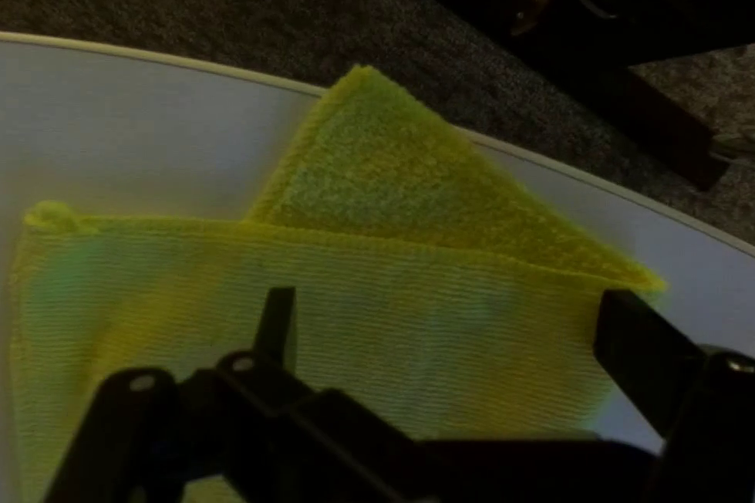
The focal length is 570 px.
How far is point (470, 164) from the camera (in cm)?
16.7
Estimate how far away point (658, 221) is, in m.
0.167
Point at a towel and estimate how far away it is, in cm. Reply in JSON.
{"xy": [450, 280], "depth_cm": 17.2}
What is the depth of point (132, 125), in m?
0.174
